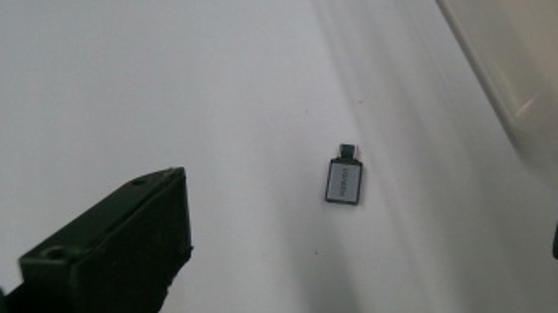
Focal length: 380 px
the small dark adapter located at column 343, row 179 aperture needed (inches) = 0.6
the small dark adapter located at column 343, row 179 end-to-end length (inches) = 1.0
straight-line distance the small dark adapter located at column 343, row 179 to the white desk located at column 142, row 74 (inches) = 4.6
